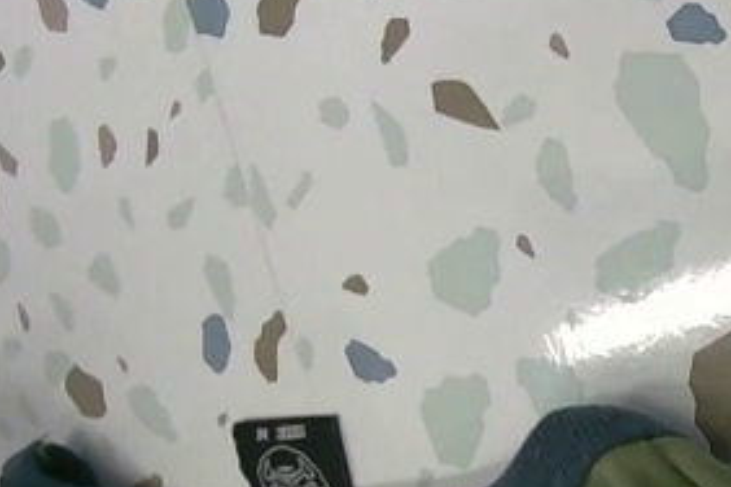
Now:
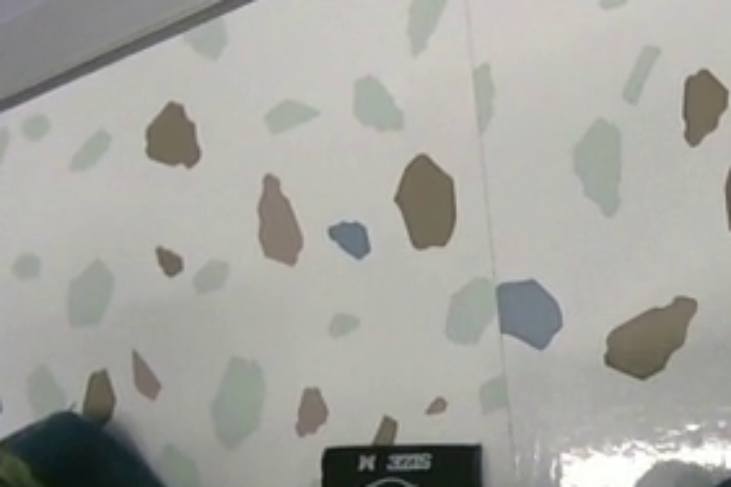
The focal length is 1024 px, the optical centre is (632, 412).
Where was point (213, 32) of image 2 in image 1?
out of view
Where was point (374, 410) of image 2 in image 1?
[141, 127]
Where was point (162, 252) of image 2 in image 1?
out of view
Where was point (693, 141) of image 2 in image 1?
out of view
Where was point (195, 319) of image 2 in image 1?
[23, 99]
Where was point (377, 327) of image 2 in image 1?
[126, 60]
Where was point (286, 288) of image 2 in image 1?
[67, 51]
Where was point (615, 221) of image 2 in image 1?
out of view
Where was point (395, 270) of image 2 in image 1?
[125, 9]
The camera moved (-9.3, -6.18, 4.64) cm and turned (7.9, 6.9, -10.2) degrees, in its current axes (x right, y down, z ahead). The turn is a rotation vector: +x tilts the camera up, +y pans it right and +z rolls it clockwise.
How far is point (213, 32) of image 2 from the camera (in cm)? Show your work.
Same point in image 1: out of view, so can't triangulate
Depth ~ 22.7 cm
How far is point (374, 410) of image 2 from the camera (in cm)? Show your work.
Same point in image 1: (141, 127)
Lens distortion: small
Without the rotation = (141, 127) rotated by (-7.9, -6.9, 10.2) degrees = (50, 166)
Shift in x = 50 - 374 = -324 px
Pixels from centre = 50 - 632 = -582 px
Depth = (focal length * move right - pixels from centre * move ahead) / shift = (1024 * (-9.3) - (-582) * 4.64) / (-324) = (-9523.2 - (-2700.48)) / (-324) = -6822.72 / (-324) = 21.1 cm
